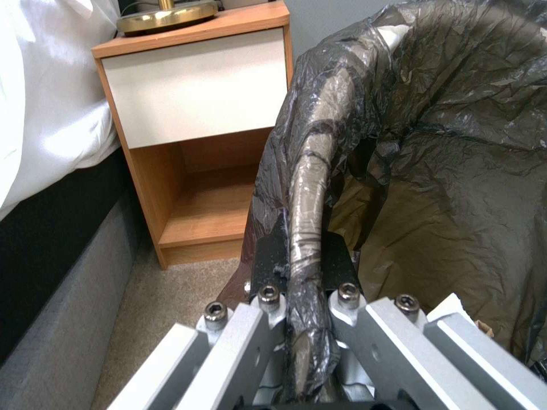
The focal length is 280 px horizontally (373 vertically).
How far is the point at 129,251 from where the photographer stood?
0.754 m

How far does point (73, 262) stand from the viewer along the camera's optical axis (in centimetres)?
51.3

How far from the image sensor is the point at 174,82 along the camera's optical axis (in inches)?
22.35

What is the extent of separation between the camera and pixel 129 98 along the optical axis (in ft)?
1.900

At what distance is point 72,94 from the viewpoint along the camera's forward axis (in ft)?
1.706

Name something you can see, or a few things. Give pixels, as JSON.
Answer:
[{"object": "trash bin", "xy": [444, 142]}]

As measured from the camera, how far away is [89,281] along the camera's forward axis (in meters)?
0.556

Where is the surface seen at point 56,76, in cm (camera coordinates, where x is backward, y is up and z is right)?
(-48.5, 17.6, -38.1)

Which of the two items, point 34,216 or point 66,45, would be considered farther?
point 66,45

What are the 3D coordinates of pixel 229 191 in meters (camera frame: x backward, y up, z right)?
(-0.865, 0.040, -0.132)

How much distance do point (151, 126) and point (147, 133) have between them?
0.016 meters

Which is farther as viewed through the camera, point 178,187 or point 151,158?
point 178,187

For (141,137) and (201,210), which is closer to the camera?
(141,137)

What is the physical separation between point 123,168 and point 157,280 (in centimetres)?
23.3

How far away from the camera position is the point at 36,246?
1.398 ft

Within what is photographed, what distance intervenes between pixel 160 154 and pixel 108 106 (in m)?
0.187

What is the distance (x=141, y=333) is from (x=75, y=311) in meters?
0.161

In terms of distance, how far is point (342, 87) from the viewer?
0.452 ft
